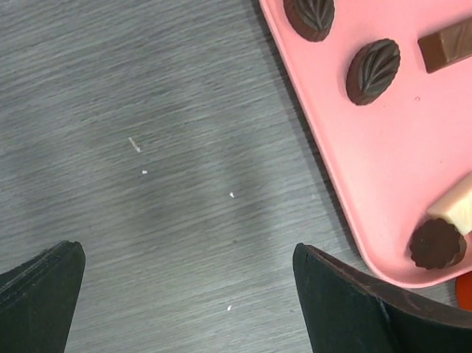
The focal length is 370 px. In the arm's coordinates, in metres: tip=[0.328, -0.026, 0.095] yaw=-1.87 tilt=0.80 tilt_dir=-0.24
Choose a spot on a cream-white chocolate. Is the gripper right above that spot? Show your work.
Cream-white chocolate: at (467, 203)
Going straight down, the gripper lands at: (196, 225)
Offset right in the image ≈ 0.154 m
Offset up in the image ≈ 0.016 m
Image right, in the arm's axes = (cos(yaw), sin(yaw)) = (cos(-1.87), sin(-1.87)) = (-0.295, -0.956)
Image up, in the arm's axes = (-sin(yaw), cos(yaw)) = (0.956, -0.295)
Move = offset right × image right + offset up × image up = 0.154 × (-0.295, -0.956) + 0.016 × (0.956, -0.295) = (-0.030, -0.152) m
Target = tip + move = (0.328, -0.026) + (-0.030, -0.152) = (0.298, -0.178) m
Distance to move = √((-0.030)² + (-0.152)²) = 0.155 m
Lined up (within 0.02 m)? 0.155 ≥ 0.02, so no
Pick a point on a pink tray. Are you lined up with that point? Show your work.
Pink tray: at (395, 152)
Going straight down, the gripper lands at: (196, 225)
Offset right in the image ≈ 0.119 m
Offset up in the image ≈ 0.046 m
Image right, in the arm's axes = (cos(yaw), sin(yaw)) = (cos(-1.87), sin(-1.87)) = (-0.295, -0.956)
Image up, in the arm's axes = (-sin(yaw), cos(yaw)) = (0.956, -0.295)
Move = offset right × image right + offset up × image up = 0.119 × (-0.295, -0.956) + 0.046 × (0.956, -0.295) = (0.009, -0.127) m
Target = tip + move = (0.328, -0.026) + (0.009, -0.127) = (0.337, -0.153) m
Distance to move = √(0.009² + (-0.127)²) = 0.127 m
Lined up (within 0.02 m)? 0.127 ≥ 0.02, so no
